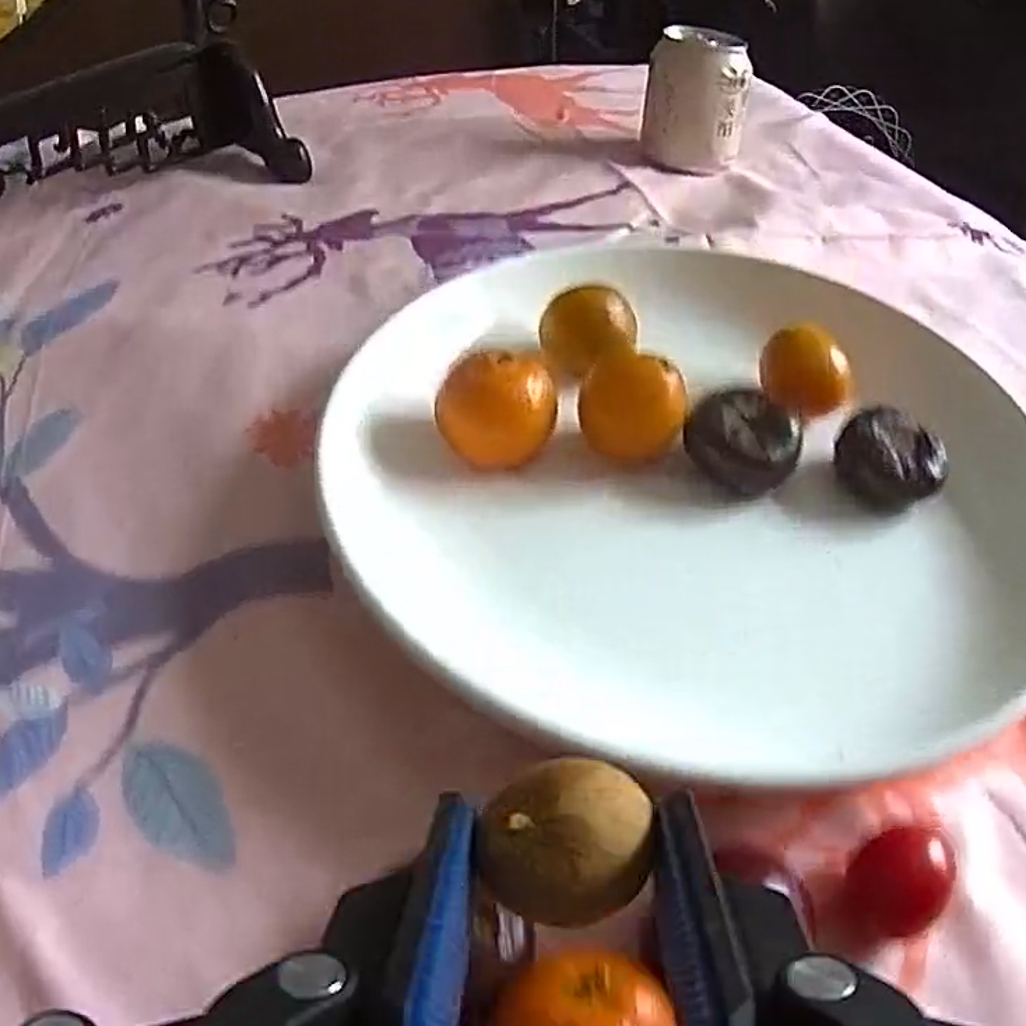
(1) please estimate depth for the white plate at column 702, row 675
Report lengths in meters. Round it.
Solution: 0.24
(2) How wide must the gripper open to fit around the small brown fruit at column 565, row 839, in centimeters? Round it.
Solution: 2
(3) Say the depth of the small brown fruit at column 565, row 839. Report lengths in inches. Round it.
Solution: 4
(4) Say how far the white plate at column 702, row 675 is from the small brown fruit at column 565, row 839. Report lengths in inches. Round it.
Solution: 5
